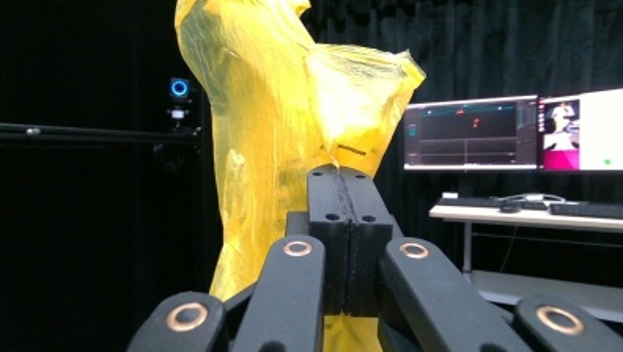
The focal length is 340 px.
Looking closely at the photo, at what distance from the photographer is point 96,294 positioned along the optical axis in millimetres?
1194

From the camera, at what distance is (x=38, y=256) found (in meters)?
1.024

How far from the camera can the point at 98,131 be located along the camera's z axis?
1089mm

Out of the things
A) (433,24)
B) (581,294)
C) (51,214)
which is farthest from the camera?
(433,24)

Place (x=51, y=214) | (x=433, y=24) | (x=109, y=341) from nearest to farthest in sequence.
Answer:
1. (x=51, y=214)
2. (x=109, y=341)
3. (x=433, y=24)

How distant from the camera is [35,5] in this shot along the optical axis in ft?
3.278

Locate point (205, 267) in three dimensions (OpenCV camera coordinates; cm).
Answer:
(-47.2, 40.9, 151.7)

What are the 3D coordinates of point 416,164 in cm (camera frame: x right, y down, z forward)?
(55.1, -6.3, 181.0)

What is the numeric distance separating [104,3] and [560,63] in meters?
2.041

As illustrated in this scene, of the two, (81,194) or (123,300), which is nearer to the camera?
(81,194)

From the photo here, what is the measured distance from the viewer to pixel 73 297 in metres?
1.123

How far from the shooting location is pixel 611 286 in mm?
1574

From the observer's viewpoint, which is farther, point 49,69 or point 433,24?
point 433,24

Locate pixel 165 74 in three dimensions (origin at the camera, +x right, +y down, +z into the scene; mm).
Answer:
(-604, -422, 1399)

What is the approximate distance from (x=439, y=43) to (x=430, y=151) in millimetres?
666

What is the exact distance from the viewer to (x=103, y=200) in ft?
3.915

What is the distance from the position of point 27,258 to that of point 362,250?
1278 mm

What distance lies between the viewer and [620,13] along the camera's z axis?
1597 millimetres

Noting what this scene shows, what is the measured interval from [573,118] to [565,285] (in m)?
0.763

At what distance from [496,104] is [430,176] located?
52.5 centimetres

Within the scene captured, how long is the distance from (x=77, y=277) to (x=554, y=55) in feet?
7.512

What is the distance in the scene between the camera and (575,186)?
166.6cm
